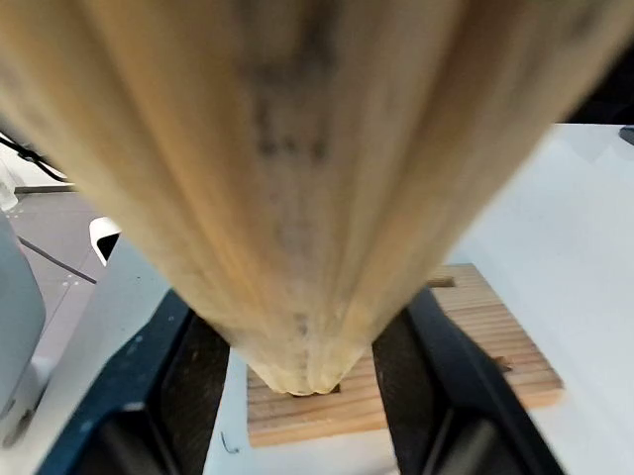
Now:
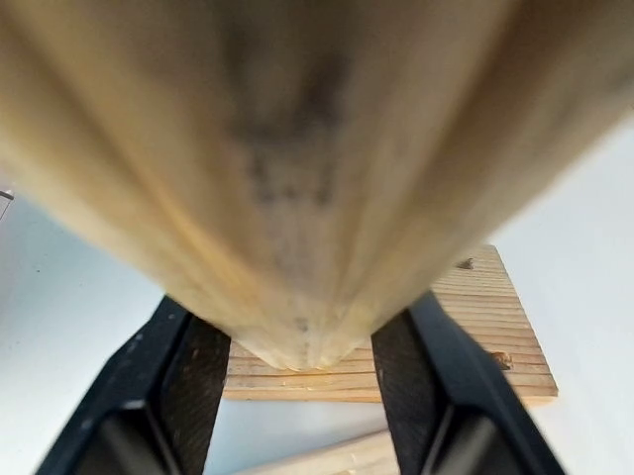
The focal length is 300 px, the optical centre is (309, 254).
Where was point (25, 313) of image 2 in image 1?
hidden
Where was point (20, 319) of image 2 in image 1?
hidden
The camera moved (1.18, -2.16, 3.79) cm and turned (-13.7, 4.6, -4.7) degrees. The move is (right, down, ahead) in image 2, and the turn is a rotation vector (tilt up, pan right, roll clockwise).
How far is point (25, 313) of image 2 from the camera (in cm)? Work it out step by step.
In image 1: hidden, so can't triangulate
Estimated depth ≈ 20.5 cm
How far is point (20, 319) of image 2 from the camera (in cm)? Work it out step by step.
In image 1: hidden, so can't triangulate
Estimated depth ≈ 20.2 cm
